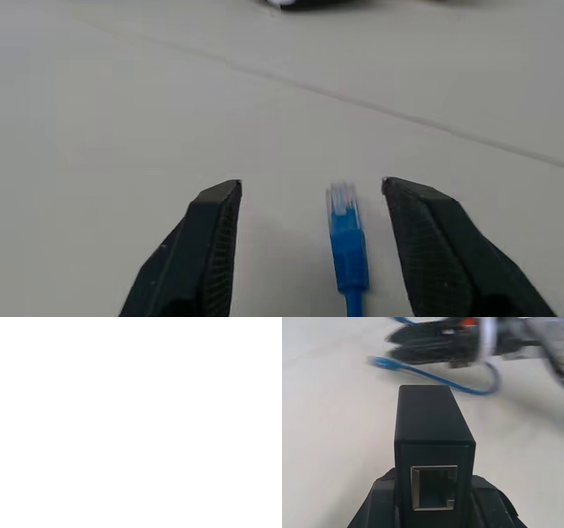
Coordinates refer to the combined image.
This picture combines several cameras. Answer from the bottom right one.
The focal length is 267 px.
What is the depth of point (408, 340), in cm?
31.8
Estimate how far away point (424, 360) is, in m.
0.321
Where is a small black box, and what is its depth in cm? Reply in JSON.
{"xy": [432, 490], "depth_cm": 7.1}
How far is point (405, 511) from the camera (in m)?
0.073
